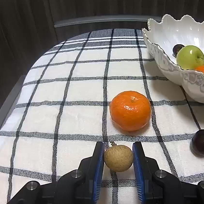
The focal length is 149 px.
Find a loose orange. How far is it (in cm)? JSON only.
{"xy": [130, 110], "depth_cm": 15.1}
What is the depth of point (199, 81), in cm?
13.7
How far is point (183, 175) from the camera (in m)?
0.14
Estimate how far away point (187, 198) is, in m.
0.06
